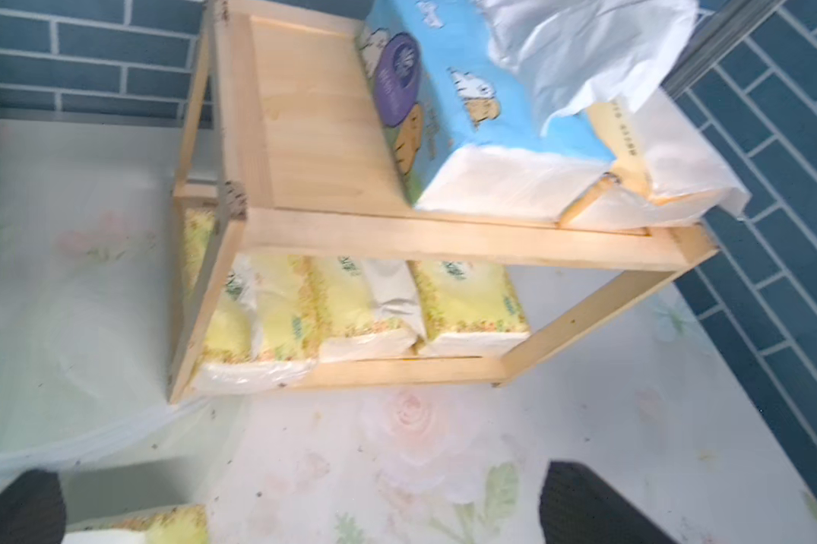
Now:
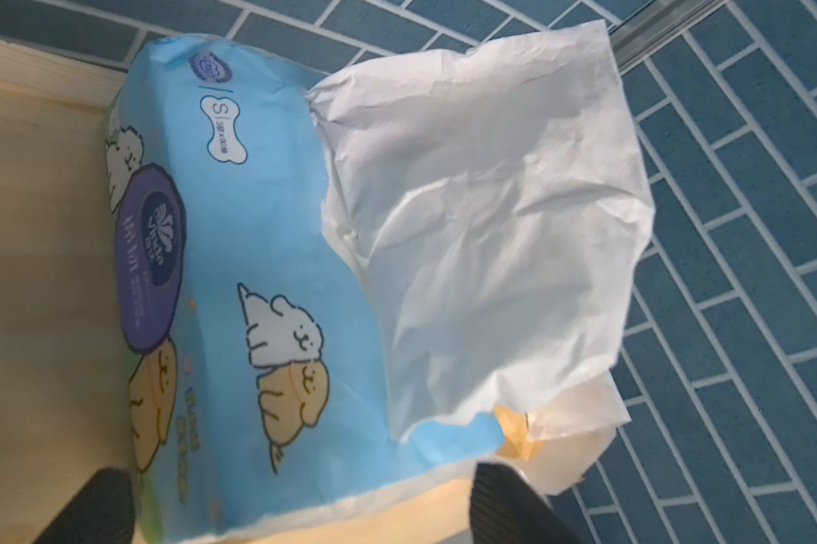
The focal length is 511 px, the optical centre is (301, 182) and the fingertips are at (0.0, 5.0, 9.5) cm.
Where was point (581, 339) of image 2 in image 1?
[635, 55]
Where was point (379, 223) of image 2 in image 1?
[522, 46]
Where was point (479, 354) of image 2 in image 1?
[580, 81]
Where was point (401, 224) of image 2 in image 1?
[534, 44]
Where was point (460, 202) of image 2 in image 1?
[568, 22]
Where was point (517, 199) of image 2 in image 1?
[599, 9]
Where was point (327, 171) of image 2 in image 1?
[488, 31]
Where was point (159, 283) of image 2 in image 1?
[406, 84]
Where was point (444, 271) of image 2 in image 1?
[560, 56]
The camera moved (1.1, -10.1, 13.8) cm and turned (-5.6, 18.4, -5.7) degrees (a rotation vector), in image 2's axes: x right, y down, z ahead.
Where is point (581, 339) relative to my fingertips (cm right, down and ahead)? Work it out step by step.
Same point in image 1: (635, 55)
Lens distortion: small, but non-square pixels can throw off triangulation
Depth ≈ 12.7 cm
Right of the camera ≈ 7.0 cm
Down from the camera ≈ 3.6 cm
From the fingertips = (right, down, depth) − fingertips = (7.0, 3.6, 12.7) − (0.0, 5.0, 9.5) = (7.0, -1.4, 3.2) cm
Would the fingertips close on that exact spot? no
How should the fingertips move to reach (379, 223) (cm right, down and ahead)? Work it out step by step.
Same point in image 1: (522, 46)
Lens distortion: small, but non-square pixels can throw off triangulation
Depth ≈ 16.1 cm
Right of the camera = (x − centre x) × depth ÷ focal length = (379 − 301) × 16.1 ÷ 511 = 2.5 cm
Down from the camera = (y − centre y) × depth ÷ focal length = (223 − 182) × 16.1 ÷ 511 = 1.3 cm
From the fingertips = (right, down, depth) − fingertips = (2.5, 1.3, 16.1) − (0.0, 5.0, 9.5) = (2.5, -3.7, 6.6) cm
Would the fingertips close on that exact spot? no
